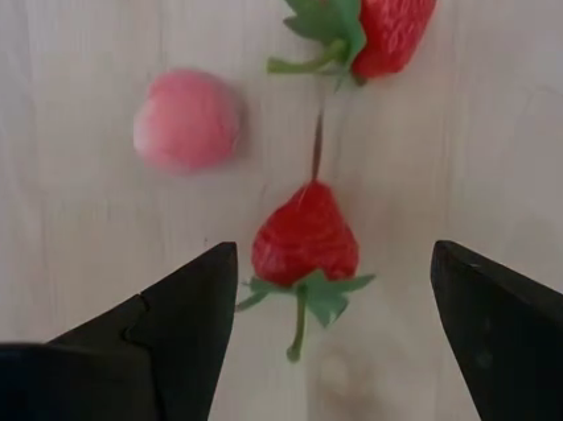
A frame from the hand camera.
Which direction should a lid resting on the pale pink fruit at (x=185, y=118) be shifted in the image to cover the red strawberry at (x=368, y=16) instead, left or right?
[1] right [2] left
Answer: [1]
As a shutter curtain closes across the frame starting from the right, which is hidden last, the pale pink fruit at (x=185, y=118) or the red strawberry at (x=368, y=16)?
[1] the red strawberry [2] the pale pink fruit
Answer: [2]
